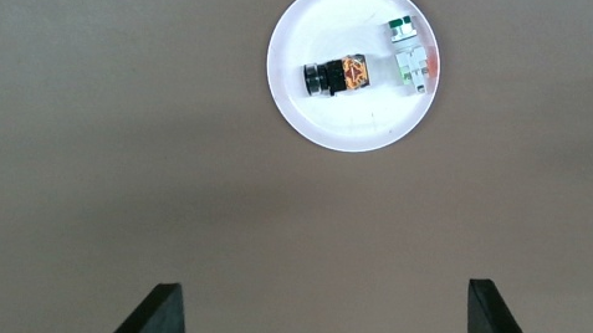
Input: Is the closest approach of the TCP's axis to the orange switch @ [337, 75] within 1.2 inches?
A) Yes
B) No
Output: B) No
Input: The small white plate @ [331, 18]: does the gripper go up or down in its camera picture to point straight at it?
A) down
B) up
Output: B) up
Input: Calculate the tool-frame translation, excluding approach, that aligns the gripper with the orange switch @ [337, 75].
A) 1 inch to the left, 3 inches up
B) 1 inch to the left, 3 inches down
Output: A) 1 inch to the left, 3 inches up
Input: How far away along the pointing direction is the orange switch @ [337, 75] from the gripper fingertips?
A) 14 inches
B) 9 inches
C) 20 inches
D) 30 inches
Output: A) 14 inches
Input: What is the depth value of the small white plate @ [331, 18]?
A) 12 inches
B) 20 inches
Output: B) 20 inches
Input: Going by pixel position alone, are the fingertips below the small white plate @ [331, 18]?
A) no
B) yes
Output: B) yes
